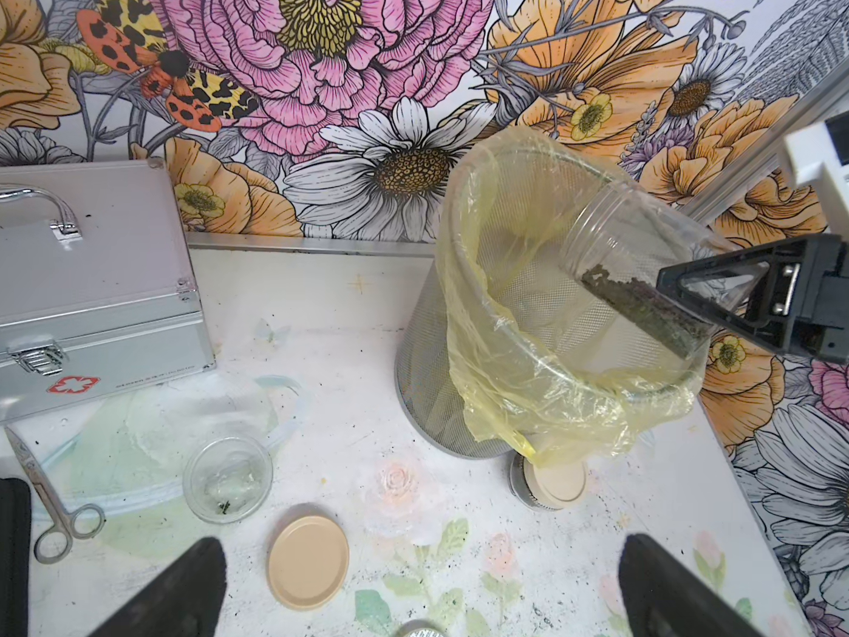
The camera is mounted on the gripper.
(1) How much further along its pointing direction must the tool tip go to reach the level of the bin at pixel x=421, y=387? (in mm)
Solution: 335 mm.
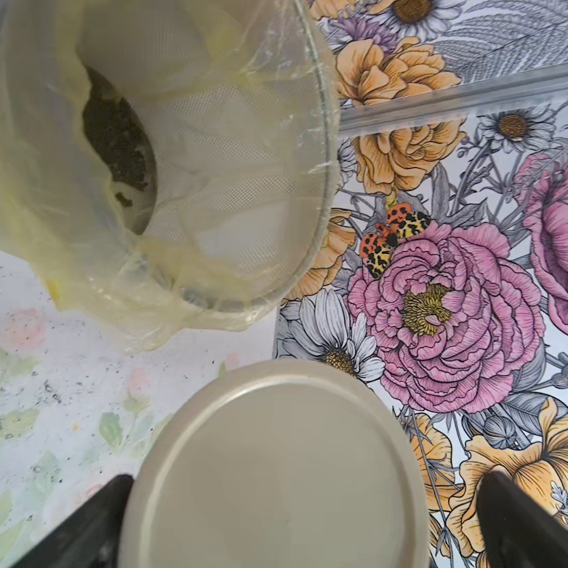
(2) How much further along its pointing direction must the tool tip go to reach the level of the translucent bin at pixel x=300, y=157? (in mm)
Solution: 324 mm.
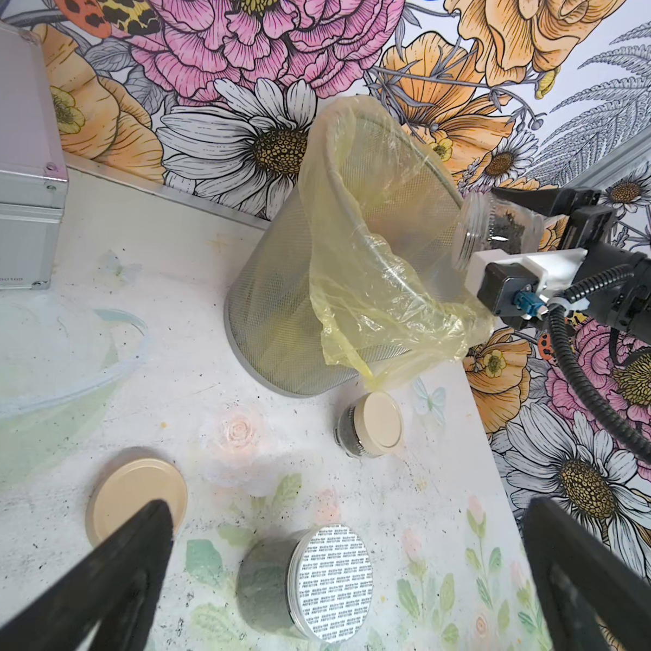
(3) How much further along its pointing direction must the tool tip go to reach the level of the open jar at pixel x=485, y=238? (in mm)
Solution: 311 mm.
